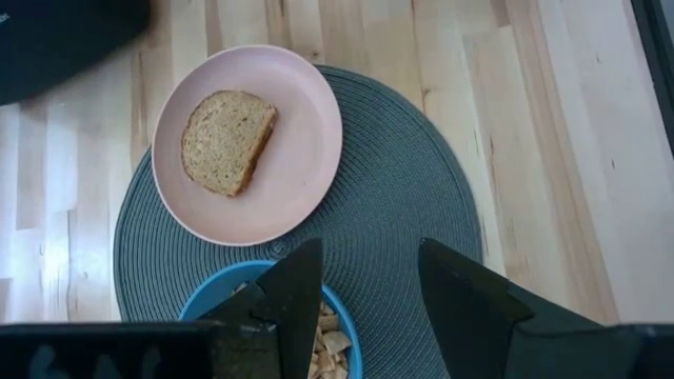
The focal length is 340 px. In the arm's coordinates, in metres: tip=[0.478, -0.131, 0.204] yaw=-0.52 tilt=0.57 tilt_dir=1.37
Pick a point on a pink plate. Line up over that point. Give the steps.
Pink plate: pixel (317, 148)
Spot straight below the gripper: (397, 255)
Offset right in the picture: about -0.072 m
Offset up in the picture: about 0.101 m
Picture right, in the arm's axes = (cos(yaw), sin(yaw)) = (cos(-0.52), sin(-0.52)) = (0.868, -0.497)
Picture up, in the arm's axes = (-sin(yaw), cos(yaw)) = (0.497, 0.868)
Move = offset right * picture right + offset up * picture up = -0.072 * (0.868, -0.497) + 0.101 * (0.497, 0.868) = (-0.012, 0.123) m
Target = tip + move = (0.478, -0.131) + (-0.012, 0.123) = (0.466, -0.008) m
Length of the move = sqrt((-0.012)^2 + 0.123^2) = 0.124 m
Lined up before moving (within 0.02 m)? 0.124 >= 0.02, so no
